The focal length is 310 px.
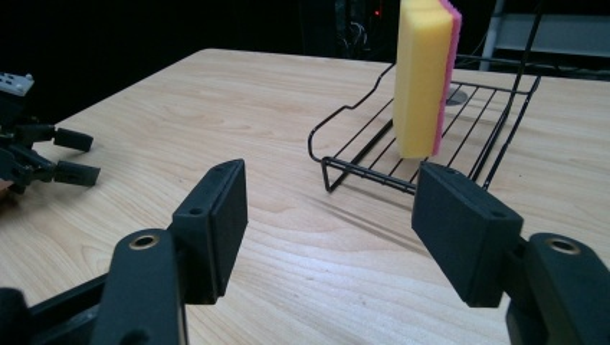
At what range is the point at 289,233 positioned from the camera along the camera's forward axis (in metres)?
0.265

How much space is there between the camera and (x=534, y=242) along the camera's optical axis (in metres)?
0.065

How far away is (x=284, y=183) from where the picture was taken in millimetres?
315

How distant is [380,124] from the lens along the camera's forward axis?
14.54 inches

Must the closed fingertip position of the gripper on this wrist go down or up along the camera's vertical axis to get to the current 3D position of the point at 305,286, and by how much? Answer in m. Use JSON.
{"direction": "down", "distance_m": 0.074}

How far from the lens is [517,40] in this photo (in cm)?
134.6

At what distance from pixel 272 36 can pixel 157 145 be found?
1.321m

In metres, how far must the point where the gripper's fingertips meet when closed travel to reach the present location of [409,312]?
0.134

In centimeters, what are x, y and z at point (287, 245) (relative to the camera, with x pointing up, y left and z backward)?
(-5.9, 1.4, -25.6)

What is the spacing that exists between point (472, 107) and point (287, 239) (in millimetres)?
274

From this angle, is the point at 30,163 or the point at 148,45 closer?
the point at 30,163

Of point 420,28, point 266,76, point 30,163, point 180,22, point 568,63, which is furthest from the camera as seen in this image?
point 568,63

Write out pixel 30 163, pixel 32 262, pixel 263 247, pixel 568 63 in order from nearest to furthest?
pixel 263 247 < pixel 32 262 < pixel 30 163 < pixel 568 63

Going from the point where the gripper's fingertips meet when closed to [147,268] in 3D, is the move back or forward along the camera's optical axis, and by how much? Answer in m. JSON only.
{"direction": "back", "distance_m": 0.054}

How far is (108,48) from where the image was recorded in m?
0.930

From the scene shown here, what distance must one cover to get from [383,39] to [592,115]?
1739 mm

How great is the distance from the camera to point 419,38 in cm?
20.0

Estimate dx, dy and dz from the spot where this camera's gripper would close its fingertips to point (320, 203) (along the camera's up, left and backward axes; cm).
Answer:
(-1.9, -0.6, -17.3)

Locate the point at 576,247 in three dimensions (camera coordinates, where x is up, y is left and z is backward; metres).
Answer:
(-0.015, -0.056, -0.064)

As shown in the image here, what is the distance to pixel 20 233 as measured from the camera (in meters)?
0.319

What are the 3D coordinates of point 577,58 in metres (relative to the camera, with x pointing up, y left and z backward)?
(0.579, -1.374, -1.556)

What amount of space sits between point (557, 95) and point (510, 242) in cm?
39.6

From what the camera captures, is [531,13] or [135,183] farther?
[531,13]

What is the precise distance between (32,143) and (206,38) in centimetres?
105.6

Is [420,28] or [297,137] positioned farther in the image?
[297,137]

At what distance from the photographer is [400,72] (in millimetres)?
254
